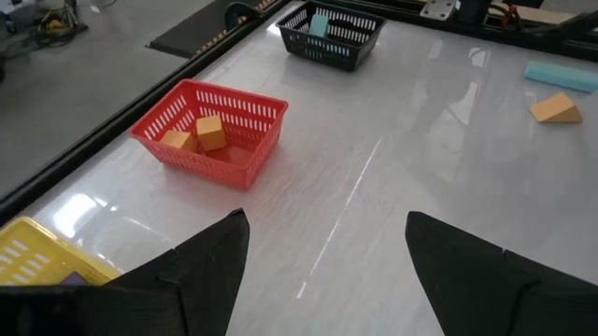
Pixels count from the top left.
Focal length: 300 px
Point x=321, y=212 vs the teal block located at x=561, y=76: is the first one farther from the camera? Write 1 for yes and 0 for no.
Answer:
0
depth of the orange block located at x=556, y=110
Answer:
40.0 centimetres.
Who's closer to the camera, point x=508, y=129 or point x=143, y=22?
Answer:
Point x=508, y=129.
What's the depth to point x=451, y=281?
Answer:
7.9 centimetres.
What is the true 3D distance from the orange block located at x=556, y=110 to the teal block located at x=561, y=76?
Answer:
9.0 centimetres.
